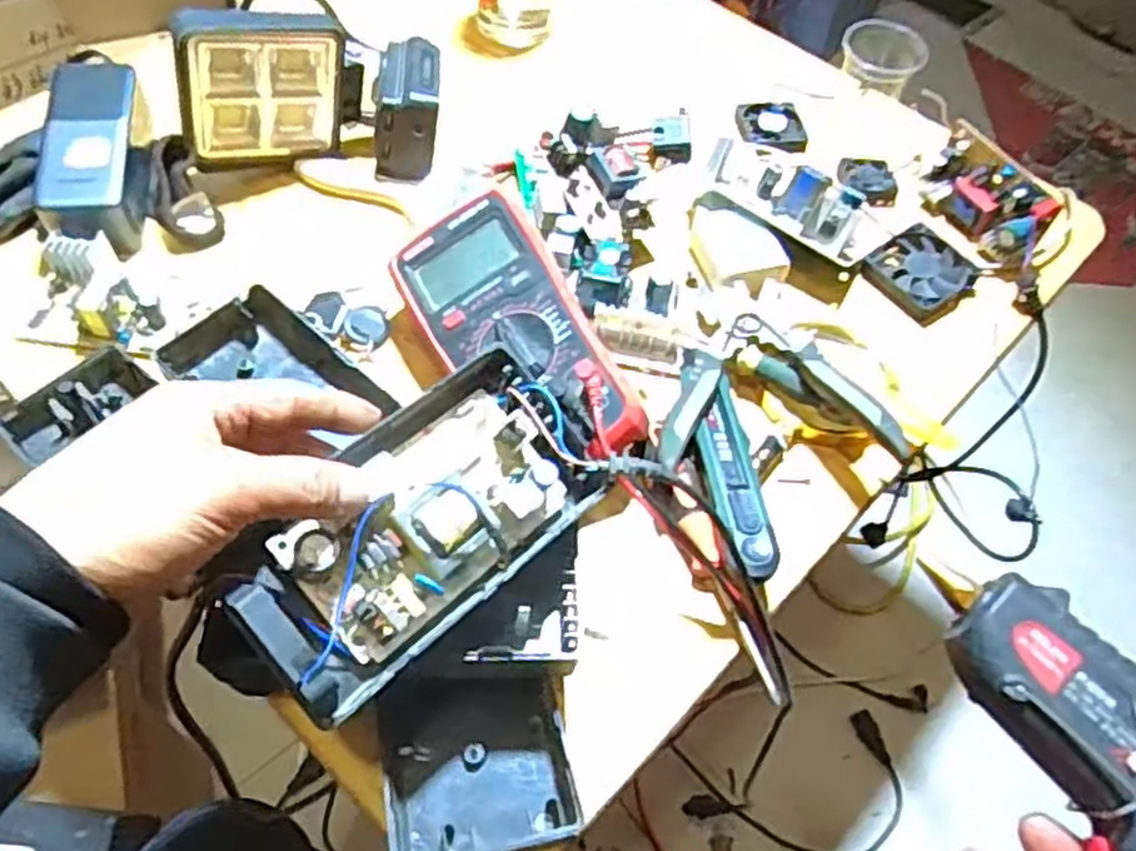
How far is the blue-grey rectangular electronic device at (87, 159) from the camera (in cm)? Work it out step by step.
Opposite edges: (121, 64), (121, 258)
Actual size ≈ 13.0 cm
Size in pixels = 258 - 64 = 194 px
Focal length ≈ 870 px
Depth = focal length × actual size / size in pixels = 870 × 13.0 / 194 = 58.3 cm
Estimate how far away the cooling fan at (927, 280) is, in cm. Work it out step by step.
Opposite edges: (881, 246), (955, 307)
Actual size ≈ 6.7 cm
Size in pixels = √((955 - 881)² + (307 - 246)²) = 96 px
Depth = focal length × actual size / size in pixels = 870 × 6.7 / 96 = 60.7 cm
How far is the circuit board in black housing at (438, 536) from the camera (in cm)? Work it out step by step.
Opposite edges: (255, 651), (549, 397)
Actual size ≈ 17.1 cm
Size in pixels = √((549 - 255)² + (651 - 397)²) = 389 px
Depth = focal length × actual size / size in pixels = 870 × 17.1 / 389 = 38.2 cm
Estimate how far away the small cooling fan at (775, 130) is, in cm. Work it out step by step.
Opposite edges: (736, 124), (805, 128)
Actual size ≈ 5.5 cm
Size in pixels = √((805 - 736)² + (128 - 124)²) = 69 px
Depth = focal length × actual size / size in pixels = 870 × 5.5 / 69 = 69.3 cm
